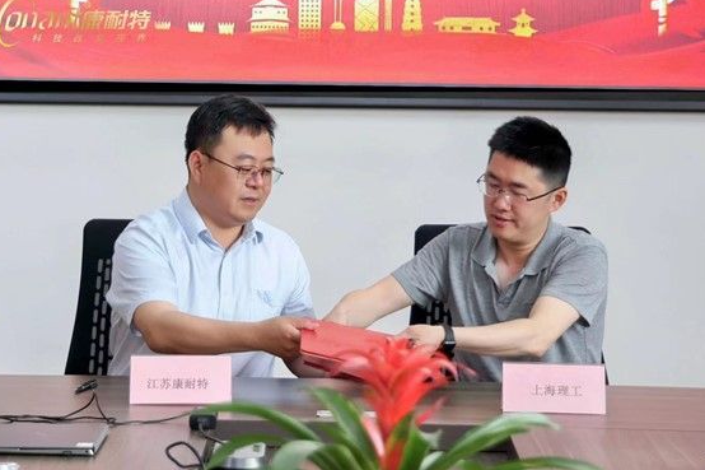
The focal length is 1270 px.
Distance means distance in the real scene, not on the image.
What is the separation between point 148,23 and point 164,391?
1.77 metres

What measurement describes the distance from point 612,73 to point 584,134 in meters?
0.21

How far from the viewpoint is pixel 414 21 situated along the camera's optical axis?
4.01m

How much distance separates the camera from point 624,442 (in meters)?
2.32

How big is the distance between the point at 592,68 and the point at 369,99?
711 millimetres

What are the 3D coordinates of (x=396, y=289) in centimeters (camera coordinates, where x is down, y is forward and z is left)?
(14, 322, -11)

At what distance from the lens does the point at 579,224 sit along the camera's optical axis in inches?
162

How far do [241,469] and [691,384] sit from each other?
2.52 m

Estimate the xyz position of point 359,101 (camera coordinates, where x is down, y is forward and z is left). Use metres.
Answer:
(-0.43, 4.05, -0.02)

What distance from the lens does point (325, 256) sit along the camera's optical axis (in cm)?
414

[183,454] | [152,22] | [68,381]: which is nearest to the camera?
[183,454]

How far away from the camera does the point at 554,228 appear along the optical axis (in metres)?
3.19

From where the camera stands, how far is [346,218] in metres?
4.13

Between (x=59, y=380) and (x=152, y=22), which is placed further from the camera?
(x=152, y=22)

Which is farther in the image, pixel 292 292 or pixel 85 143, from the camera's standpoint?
pixel 85 143

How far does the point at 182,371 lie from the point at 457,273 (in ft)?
2.99

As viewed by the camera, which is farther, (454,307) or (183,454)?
(454,307)

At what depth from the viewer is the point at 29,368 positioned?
4142 mm

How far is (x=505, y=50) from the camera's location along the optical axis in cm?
401

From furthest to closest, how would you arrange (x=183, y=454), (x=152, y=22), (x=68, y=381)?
(x=152, y=22), (x=68, y=381), (x=183, y=454)

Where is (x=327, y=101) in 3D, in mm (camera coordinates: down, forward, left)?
(-426, 4051, 79)

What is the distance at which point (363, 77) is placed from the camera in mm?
4025

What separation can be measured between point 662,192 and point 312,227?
1.14 metres
